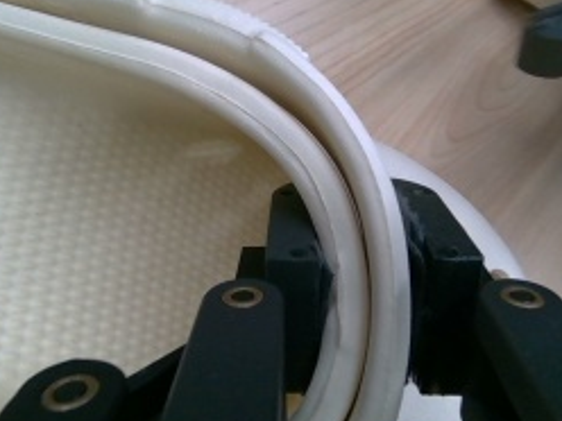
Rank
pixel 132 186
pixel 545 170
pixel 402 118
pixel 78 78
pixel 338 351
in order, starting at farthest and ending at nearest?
pixel 545 170 → pixel 402 118 → pixel 132 186 → pixel 78 78 → pixel 338 351

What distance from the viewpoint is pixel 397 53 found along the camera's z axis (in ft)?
0.755

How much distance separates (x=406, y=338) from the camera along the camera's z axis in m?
0.078

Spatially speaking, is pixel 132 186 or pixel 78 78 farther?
pixel 132 186

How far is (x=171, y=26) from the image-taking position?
0.088 m

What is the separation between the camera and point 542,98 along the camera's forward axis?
0.875ft

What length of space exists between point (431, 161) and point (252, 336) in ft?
0.593

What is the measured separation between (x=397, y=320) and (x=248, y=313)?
0.025m

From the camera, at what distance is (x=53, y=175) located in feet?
0.425

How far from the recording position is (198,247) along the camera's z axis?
14.1 cm

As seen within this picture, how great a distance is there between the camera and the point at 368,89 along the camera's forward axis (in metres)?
0.219

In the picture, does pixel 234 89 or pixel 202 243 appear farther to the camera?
pixel 202 243

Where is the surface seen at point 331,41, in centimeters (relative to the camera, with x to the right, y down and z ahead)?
(2.3, -7.4, 21.6)

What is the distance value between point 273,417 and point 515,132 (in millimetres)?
244

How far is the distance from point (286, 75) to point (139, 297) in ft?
0.264

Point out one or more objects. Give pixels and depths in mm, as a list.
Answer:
- textured insole (26, 170): 128 mm

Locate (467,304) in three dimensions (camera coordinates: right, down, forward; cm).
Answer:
(3.0, 1.5, 7.7)

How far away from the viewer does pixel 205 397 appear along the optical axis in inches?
2.14
